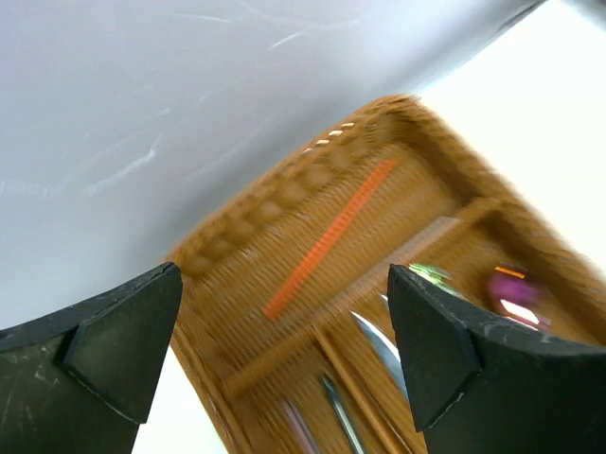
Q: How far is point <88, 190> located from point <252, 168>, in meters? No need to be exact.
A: 0.15 meters
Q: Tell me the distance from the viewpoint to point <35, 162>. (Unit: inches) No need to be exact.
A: 9 inches
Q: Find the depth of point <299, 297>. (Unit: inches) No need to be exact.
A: 14 inches
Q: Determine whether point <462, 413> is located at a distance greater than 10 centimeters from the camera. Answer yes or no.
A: no
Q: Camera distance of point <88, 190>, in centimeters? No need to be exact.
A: 26 centimeters
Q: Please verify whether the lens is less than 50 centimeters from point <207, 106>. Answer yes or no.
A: yes
